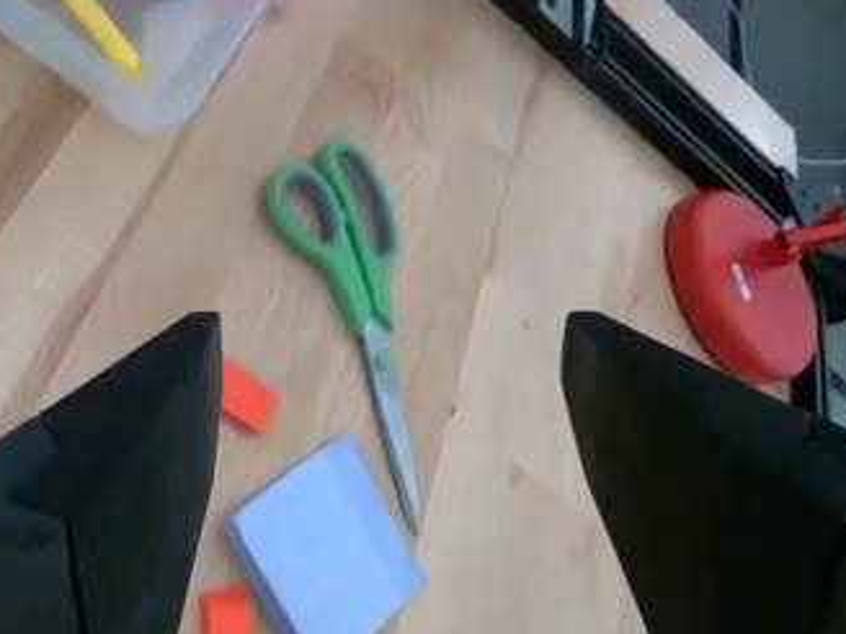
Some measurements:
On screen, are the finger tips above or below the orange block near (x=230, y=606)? Above
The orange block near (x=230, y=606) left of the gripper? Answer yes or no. Yes
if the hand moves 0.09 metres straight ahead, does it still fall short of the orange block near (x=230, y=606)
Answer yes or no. Yes
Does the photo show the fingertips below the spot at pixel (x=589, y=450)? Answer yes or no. No
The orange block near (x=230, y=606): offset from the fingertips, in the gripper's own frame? Left 0.041 metres, down 0.205 metres, forward 0.151 metres
